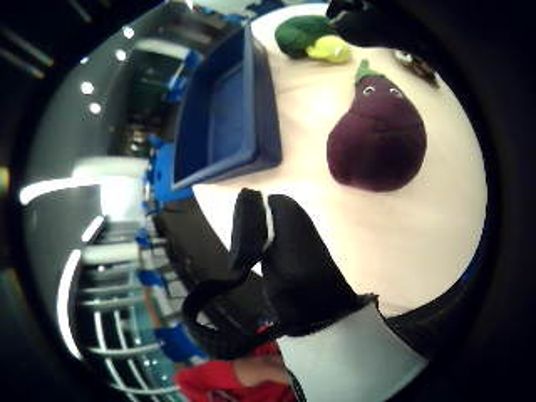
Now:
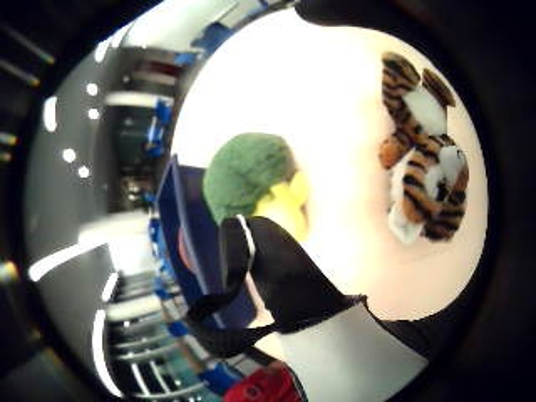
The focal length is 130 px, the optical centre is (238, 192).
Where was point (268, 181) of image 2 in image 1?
[322, 35]
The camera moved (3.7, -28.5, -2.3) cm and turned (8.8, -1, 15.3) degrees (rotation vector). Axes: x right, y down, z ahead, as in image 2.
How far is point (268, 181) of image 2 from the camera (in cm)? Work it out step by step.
Same point in image 1: (322, 35)
Lens distortion: too large to triangulate
Depth by eye ~ 16.2 cm
